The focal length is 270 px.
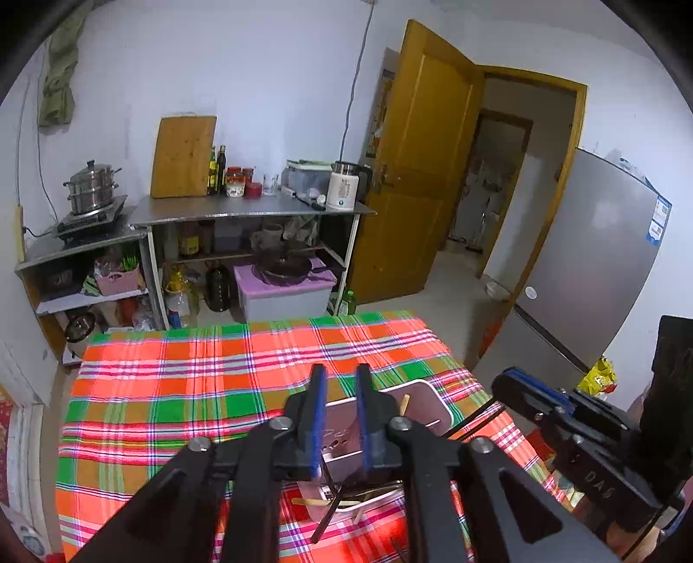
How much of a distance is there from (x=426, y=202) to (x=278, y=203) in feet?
3.336

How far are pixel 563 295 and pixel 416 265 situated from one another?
129.5 centimetres

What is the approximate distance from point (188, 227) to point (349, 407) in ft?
4.433

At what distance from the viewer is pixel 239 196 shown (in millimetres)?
1224

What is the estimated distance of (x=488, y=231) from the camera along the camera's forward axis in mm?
3498

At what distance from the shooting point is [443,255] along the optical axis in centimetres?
322.8

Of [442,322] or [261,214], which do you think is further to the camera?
[442,322]

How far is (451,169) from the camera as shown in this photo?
5.317 feet

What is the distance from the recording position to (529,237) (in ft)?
7.363

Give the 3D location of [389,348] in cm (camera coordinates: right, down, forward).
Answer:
(9.3, 9.2, 52.7)

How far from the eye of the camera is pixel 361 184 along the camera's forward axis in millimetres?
1257

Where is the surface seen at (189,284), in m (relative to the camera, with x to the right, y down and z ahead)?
(-0.883, -0.106, 1.338)

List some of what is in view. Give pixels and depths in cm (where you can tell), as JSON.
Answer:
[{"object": "grey fridge", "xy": [598, 277]}, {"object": "white tray", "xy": [432, 395], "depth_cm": 26.9}, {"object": "plaid tablecloth", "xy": [195, 390], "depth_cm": 34.9}, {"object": "kettle", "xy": [342, 191], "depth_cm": 121.2}, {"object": "steel shelf", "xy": [243, 212], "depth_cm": 102.4}, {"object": "steamer pot", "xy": [91, 189]}]

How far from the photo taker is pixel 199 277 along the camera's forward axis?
1429 mm

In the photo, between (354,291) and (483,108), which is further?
(483,108)

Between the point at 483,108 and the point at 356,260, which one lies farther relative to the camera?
the point at 483,108

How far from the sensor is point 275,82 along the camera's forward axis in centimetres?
105.8

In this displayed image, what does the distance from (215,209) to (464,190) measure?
3.235 metres
